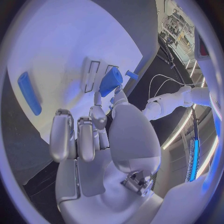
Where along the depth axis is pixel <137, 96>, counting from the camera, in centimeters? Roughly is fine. 63
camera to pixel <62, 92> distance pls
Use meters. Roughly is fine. 0.09
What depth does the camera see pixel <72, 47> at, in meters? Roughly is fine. 0.06
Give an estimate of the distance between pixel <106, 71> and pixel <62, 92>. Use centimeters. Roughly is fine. 10
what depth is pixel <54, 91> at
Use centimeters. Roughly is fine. 7
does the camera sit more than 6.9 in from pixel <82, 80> No
